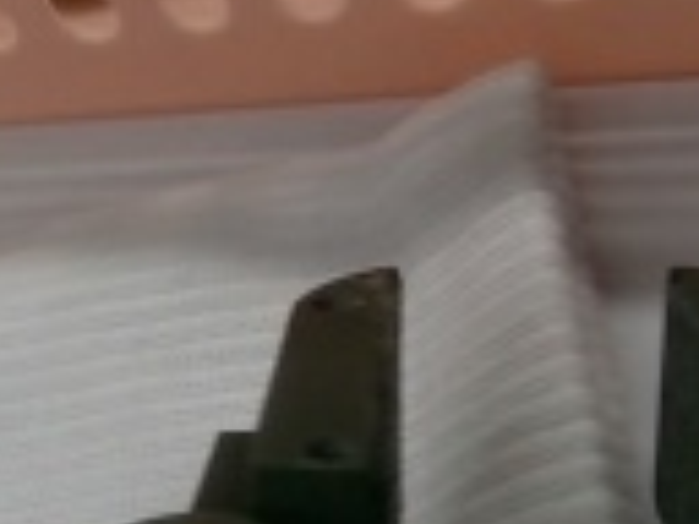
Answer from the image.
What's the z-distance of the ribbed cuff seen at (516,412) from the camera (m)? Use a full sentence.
The distance from the camera to the ribbed cuff seen at (516,412) is 0.105 metres.
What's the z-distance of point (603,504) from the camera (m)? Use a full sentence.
The distance from the camera to point (603,504) is 0.096 metres.
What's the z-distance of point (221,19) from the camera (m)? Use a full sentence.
The distance from the camera to point (221,19) is 0.151 metres.
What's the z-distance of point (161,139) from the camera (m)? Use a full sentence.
The distance from the camera to point (161,139) is 0.170 metres.
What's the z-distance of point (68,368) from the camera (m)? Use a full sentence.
The distance from the camera to point (68,368) is 0.151 metres.
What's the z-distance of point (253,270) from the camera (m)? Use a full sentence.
The distance from the camera to point (253,270) is 0.145 metres.
